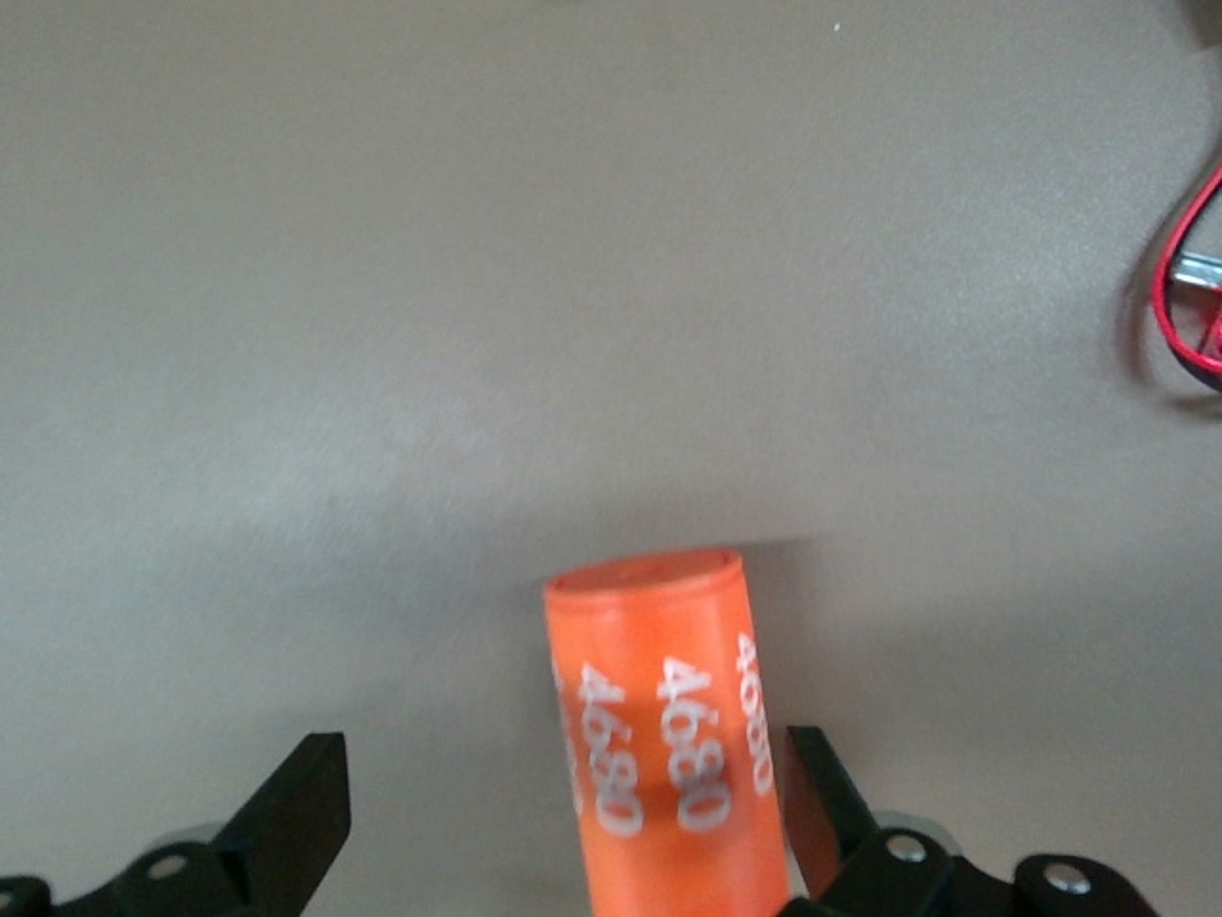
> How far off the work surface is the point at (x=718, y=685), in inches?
1.4 in.
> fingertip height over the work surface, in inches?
1.2 in.
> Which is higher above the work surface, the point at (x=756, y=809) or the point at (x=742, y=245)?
The point at (x=756, y=809).
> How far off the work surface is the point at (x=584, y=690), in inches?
1.5 in.
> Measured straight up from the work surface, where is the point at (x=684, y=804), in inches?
1.6 in.
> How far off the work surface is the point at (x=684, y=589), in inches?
1.4 in.
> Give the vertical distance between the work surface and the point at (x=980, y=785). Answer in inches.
0.0 in.
